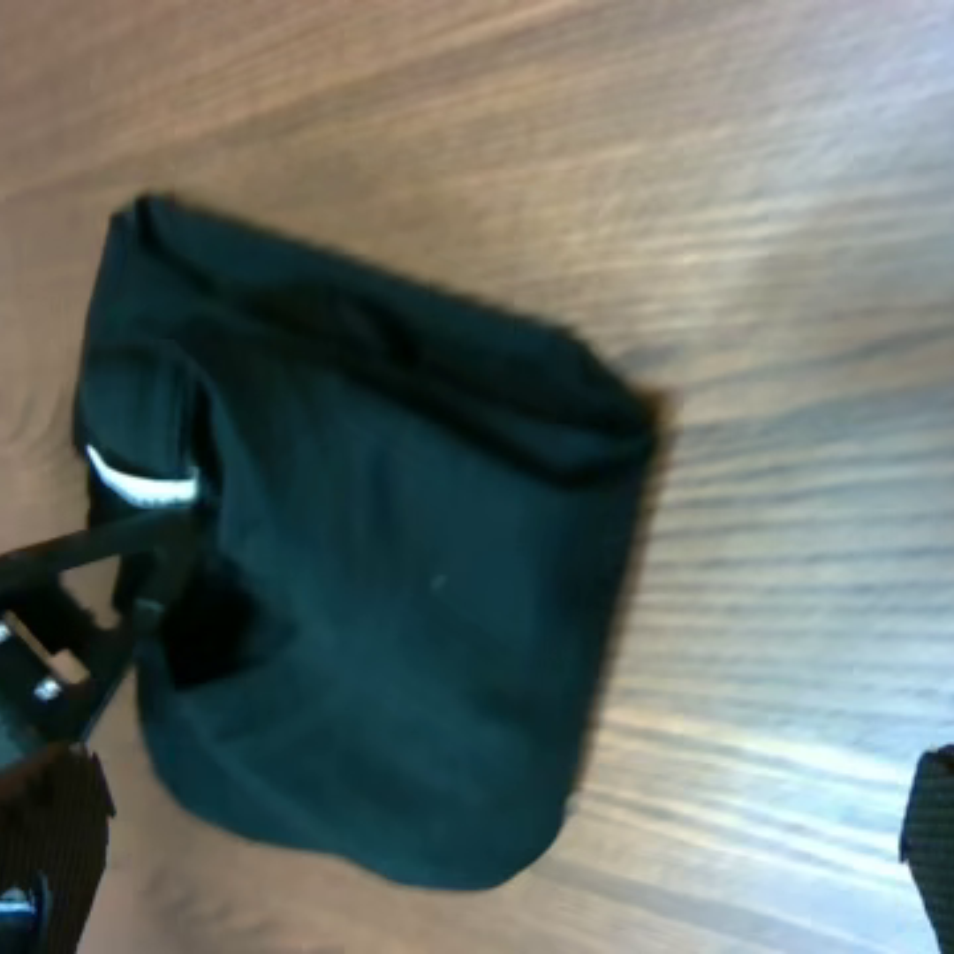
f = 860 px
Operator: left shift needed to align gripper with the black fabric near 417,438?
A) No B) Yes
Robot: B)
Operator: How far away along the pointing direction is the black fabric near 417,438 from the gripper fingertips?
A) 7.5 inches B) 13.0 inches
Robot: A)
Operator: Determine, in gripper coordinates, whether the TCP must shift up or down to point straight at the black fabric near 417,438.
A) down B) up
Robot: A)
